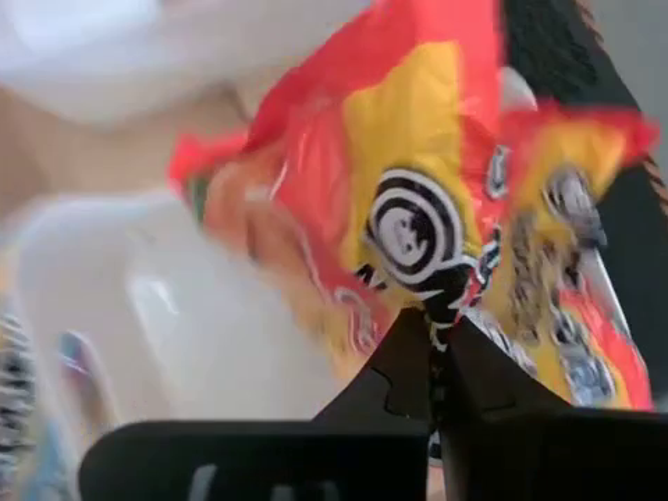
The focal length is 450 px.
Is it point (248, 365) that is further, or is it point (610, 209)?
point (610, 209)

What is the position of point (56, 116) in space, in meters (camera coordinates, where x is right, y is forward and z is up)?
(-0.139, 0.239, 0.067)

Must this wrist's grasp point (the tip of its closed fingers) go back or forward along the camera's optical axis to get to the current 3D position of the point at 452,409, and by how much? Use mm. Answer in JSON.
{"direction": "back", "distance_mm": 37}

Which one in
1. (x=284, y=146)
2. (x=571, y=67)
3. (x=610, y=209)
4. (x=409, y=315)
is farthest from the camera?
(x=610, y=209)

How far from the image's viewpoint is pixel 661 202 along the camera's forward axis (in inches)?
44.46

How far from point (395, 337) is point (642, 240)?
1.288m

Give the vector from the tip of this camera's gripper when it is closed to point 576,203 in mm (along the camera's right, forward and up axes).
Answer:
(55, 27, 34)

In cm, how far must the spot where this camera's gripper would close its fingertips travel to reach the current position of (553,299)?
6.4

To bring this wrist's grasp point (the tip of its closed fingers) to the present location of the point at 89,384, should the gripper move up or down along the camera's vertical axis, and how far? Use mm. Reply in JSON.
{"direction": "down", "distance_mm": 45}

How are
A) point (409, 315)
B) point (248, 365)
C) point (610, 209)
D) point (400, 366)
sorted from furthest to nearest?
point (610, 209)
point (248, 365)
point (409, 315)
point (400, 366)

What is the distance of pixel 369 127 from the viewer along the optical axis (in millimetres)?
104

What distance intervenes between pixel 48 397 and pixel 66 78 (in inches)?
5.99

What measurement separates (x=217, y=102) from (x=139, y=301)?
110mm

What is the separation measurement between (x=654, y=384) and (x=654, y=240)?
37.4 cm

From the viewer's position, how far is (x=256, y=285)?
231 millimetres

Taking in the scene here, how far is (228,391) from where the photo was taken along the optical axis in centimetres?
22.7

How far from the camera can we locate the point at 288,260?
145mm

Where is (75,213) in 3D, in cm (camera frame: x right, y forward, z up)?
(-8.9, 16.4, 1.3)

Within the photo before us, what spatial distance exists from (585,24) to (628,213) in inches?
28.06

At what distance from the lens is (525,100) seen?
6.49 inches

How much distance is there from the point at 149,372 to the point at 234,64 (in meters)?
0.161

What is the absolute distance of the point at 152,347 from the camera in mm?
230

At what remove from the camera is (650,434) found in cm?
3.3

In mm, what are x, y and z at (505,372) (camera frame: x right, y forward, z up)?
(28, 70, -20)

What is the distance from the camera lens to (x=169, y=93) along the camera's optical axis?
239mm

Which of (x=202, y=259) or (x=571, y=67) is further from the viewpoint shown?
(x=571, y=67)

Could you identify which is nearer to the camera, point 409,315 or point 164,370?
point 409,315
